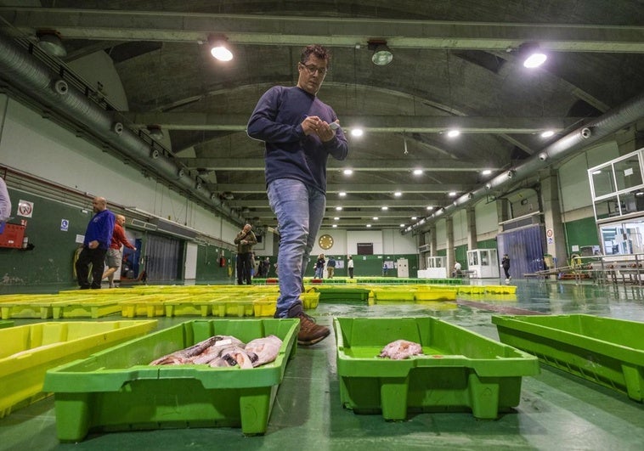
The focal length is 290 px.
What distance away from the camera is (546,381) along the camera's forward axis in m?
1.09

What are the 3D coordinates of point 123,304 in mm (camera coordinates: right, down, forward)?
(-1724, 687, 2533)

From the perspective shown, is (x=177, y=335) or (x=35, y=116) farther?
(x=35, y=116)

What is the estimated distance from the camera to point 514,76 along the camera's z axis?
8602 millimetres

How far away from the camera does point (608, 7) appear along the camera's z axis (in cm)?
608

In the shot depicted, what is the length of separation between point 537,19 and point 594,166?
7523 mm

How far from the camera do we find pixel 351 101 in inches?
442

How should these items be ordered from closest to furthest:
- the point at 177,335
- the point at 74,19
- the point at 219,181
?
the point at 177,335 → the point at 74,19 → the point at 219,181

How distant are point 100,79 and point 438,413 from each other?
10.3 meters

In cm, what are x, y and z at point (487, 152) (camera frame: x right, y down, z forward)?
(728, -322, 1285)

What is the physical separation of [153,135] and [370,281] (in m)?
8.21

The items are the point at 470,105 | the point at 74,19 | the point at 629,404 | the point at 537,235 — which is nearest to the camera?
the point at 629,404

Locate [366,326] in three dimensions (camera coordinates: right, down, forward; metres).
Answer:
(0.23, 0.52, 1.49)

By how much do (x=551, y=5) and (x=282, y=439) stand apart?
9.38m

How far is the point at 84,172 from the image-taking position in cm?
829

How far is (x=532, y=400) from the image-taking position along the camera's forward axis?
2.99ft

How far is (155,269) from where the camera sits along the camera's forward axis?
1225cm

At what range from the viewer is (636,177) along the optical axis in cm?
836

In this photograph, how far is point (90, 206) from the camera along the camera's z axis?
8.49 metres

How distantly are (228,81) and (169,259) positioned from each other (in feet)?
27.7

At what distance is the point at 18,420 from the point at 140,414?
397 millimetres

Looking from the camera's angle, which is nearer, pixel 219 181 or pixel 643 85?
pixel 643 85
